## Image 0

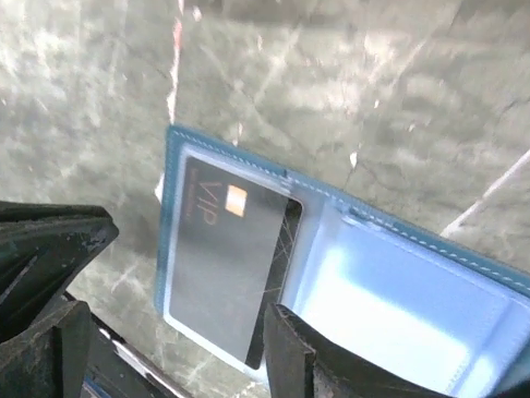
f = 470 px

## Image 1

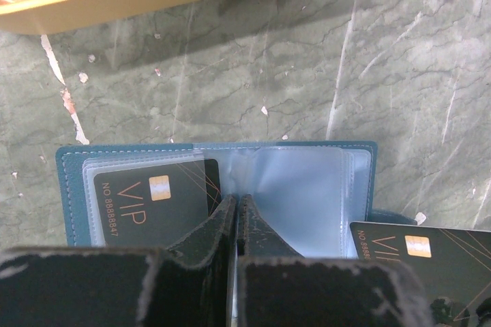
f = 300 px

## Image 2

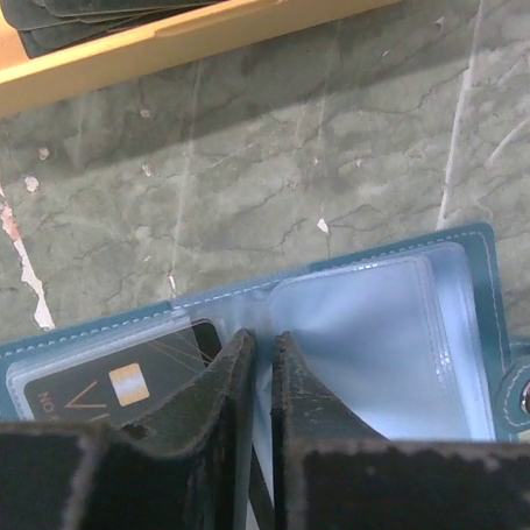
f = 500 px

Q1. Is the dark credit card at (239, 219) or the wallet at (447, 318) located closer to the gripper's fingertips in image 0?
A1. dark credit card

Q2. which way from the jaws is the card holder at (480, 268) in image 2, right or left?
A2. right

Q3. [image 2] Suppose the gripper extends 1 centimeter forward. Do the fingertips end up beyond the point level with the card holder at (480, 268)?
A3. No.

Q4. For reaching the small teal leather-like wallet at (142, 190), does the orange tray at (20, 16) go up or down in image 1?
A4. down

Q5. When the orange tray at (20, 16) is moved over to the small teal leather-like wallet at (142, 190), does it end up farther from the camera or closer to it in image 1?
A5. farther

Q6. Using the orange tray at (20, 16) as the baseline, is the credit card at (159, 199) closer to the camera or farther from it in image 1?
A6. farther

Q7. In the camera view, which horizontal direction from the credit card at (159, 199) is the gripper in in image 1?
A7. right

